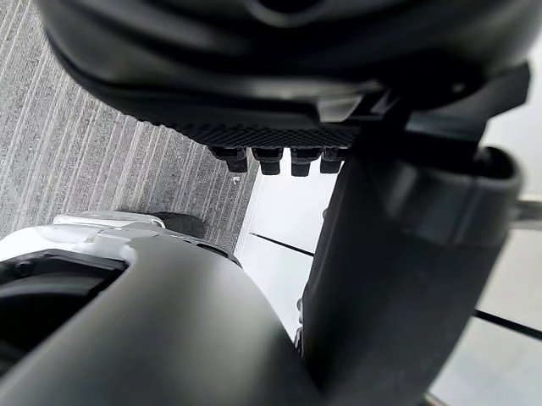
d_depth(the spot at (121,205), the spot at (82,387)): 507 millimetres
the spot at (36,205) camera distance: 503 millimetres
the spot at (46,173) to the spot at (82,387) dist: 652 millimetres
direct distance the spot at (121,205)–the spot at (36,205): 152 millimetres
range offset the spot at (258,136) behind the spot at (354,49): 30 millimetres
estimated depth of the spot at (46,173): 503 millimetres
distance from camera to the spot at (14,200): 493 millimetres
